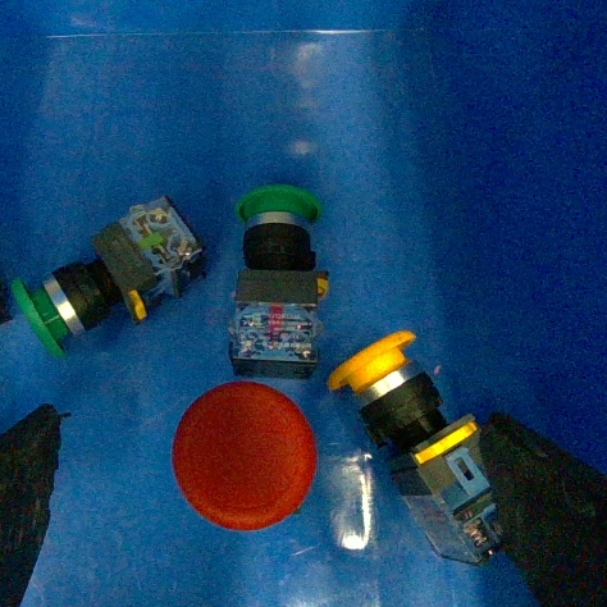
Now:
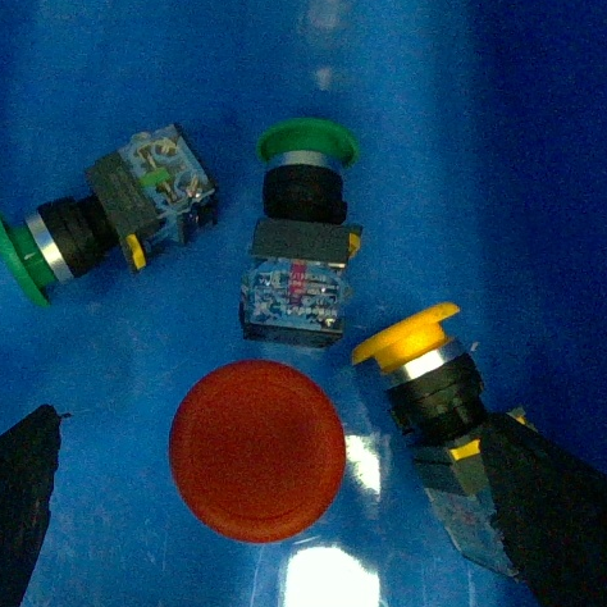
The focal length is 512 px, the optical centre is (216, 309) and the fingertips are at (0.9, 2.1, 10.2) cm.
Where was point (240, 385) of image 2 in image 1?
[229, 400]
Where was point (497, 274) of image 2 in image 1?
[451, 307]
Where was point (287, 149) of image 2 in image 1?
[261, 211]
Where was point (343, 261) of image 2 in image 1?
[314, 302]
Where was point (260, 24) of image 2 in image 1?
[234, 109]
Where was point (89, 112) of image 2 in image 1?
[91, 190]
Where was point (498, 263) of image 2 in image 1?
[451, 298]
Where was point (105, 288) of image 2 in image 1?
[112, 339]
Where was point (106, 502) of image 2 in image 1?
[119, 527]
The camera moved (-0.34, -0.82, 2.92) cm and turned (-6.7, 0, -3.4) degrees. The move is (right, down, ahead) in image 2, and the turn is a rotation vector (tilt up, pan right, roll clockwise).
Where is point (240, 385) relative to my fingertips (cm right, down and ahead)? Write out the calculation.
In image 1: (229, 400)
Lens distortion: small
With the camera's turn undone = (229, 400) rotated by (6.7, 0, 3.4) degrees = (225, 340)
Shift in y = 340 - 385 = -45 px
Pixels from centre = 340 - 309 = 31 px
Depth = (focal length × move down - pixels from centre × move ahead) / shift = (512 × (-0.82) - 31 × 2.92) / (-45) = (-419.84 - 90.52) / (-45) = -510.36 / (-45) = 11.3 cm
Right of the camera = (x - centre x) × depth / focal length = (240 - 216) × 11.3 / 512 = 0.5 cm
Down from the camera = (y - centre y) × depth / focal length = (385 - 309) × 11.3 / 512 = 1.7 cm
Offset = (right, down, depth) - fingertips = (0.5, 1.7, 11.3) - (0.9, 2.1, 10.2) = (-0.4, -0.4, 1.1) cm
Is that point where the fingertips would close? maybe
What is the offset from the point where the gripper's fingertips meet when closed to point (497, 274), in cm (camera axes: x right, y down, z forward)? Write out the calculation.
In image 1: (451, 307)
Lens distortion: small
With the camera's turn undone = (451, 307) rotated by (6.7, 0, 3.4) degrees = (454, 261)
Shift in x = 454 - 497 = -43 px
Pixels from centre = 454 - 216 = 238 px
Depth = (focal length × move right - pixels from centre × move ahead) / shift = (512 × (-0.34) - 238 × 2.92) / (-43) = (-174.08 - 694.96) / (-43) = -869.04 / (-43) = 20.2 cm
Right of the camera = (x - centre x) × depth / focal length = (497 - 216) × 20.2 / 512 = 11.1 cm
Down from the camera = (y - centre y) × depth / focal length = (274 - 309) × 20.2 / 512 = -1.4 cm
Offset = (right, down, depth) - fingertips = (11.1, -1.4, 20.2) - (0.9, 2.1, 10.2) = (10.2, -3.5, 10.0) cm
Is that point where the fingertips would close? no
